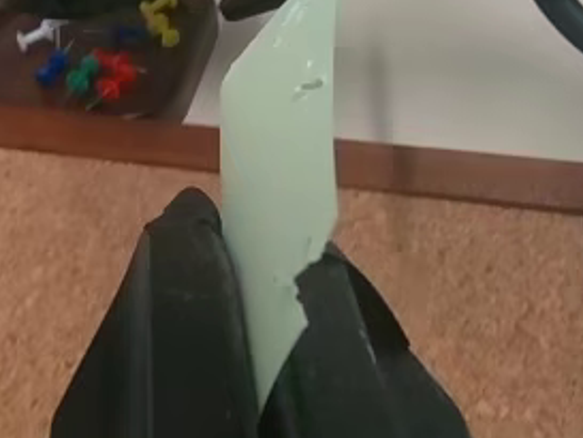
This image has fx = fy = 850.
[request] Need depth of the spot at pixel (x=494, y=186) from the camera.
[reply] 23.1 centimeters
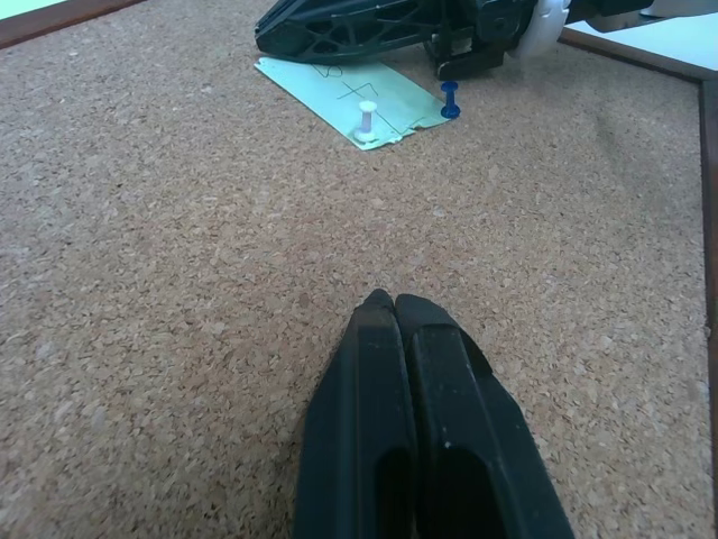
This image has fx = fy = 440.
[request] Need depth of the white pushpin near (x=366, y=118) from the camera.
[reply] 15.2 centimeters
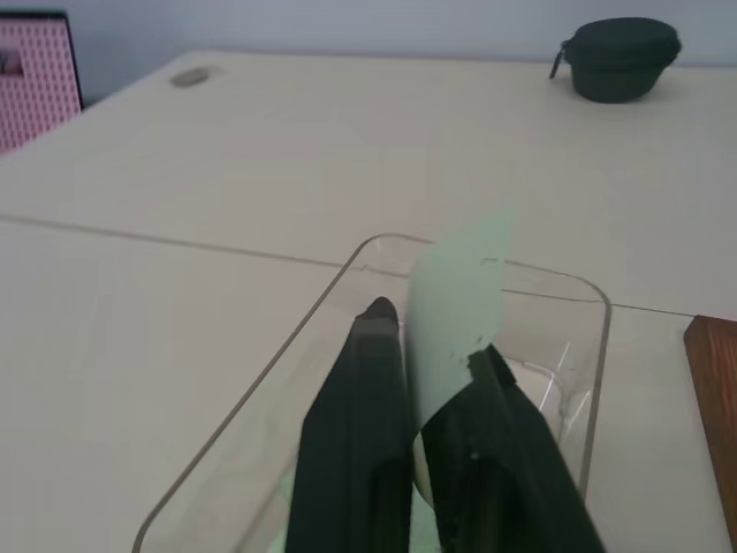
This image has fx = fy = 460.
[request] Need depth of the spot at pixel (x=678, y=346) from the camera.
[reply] 26.2 centimeters
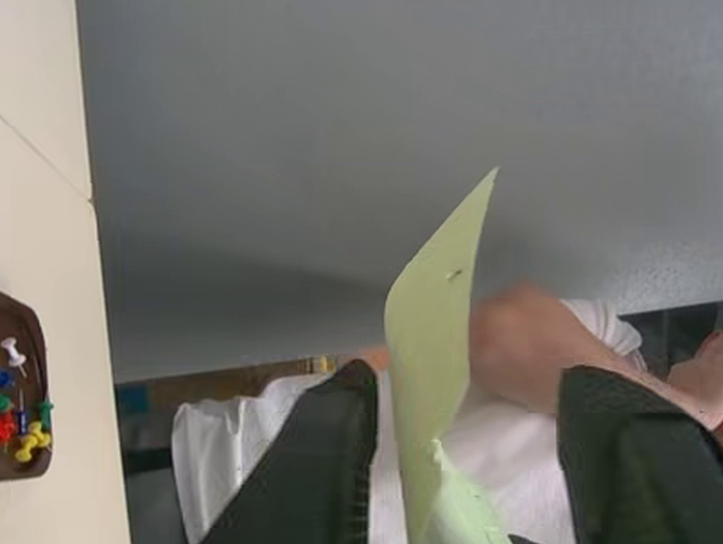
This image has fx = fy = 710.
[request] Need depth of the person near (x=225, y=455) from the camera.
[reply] 76.4 centimeters
